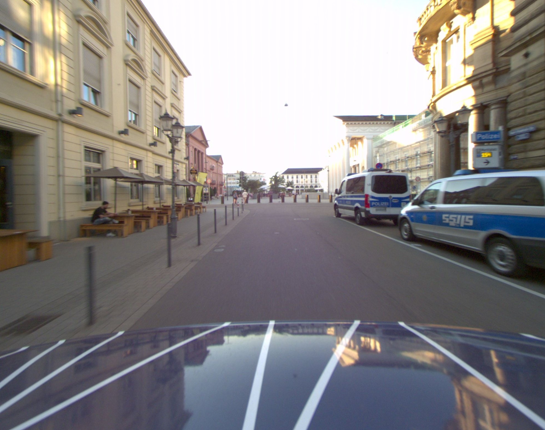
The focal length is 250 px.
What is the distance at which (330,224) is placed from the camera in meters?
12.2

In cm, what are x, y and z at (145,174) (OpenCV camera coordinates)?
(-695, -227, 1363)

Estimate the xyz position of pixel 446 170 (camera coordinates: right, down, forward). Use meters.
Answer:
(11.12, -2.86, 15.84)

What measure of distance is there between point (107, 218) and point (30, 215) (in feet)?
6.71

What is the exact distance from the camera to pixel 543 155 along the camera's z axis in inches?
365

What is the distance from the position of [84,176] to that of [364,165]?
64617 millimetres

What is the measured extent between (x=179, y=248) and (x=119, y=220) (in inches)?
120

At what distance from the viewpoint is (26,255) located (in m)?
5.89

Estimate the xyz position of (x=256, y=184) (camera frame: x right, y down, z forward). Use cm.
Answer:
(-341, -675, 5472)

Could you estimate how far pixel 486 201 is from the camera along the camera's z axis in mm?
4800

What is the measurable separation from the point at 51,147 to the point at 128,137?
4.34 m

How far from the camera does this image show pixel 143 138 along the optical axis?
13.4 m

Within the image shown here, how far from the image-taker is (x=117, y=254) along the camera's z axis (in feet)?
23.6

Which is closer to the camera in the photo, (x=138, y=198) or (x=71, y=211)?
(x=71, y=211)

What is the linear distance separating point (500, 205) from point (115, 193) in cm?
1283

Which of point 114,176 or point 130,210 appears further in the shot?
point 130,210

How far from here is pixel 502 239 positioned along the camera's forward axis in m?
4.37

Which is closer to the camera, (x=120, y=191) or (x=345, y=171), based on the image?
(x=120, y=191)

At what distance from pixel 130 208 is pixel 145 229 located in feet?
6.55

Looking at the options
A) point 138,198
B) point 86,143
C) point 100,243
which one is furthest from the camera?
point 138,198

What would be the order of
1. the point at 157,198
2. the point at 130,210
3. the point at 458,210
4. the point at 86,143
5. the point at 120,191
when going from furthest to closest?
the point at 157,198 → the point at 130,210 → the point at 120,191 → the point at 86,143 → the point at 458,210

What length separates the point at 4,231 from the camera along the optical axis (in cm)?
658

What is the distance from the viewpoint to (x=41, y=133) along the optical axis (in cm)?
754
